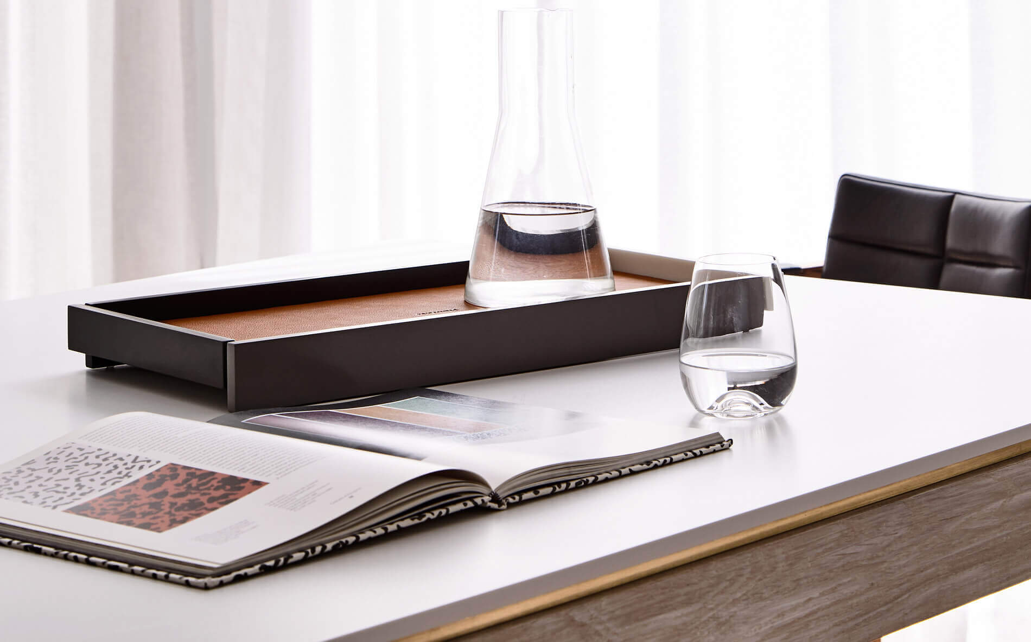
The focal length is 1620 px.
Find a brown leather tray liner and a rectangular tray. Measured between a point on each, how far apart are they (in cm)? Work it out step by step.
Brown leather tray liner: pixel (355, 309), depth ≈ 140.3 cm
Rectangular tray: pixel (377, 332), depth ≈ 119.3 cm
Difference across the image ≈ 4.2 cm
Depth difference = 140.3 - 119.3 = 21.0 cm
Straight-line distance = √(difference across the image² + depth difference²) = √(4.2² + 21.0²) = 21.4 cm
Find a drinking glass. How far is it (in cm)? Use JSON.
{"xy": [738, 338], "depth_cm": 113.1}
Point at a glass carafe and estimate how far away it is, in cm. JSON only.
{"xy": [537, 176], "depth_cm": 132.7}
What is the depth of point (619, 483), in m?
1.03
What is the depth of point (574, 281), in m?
1.32
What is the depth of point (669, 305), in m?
1.34
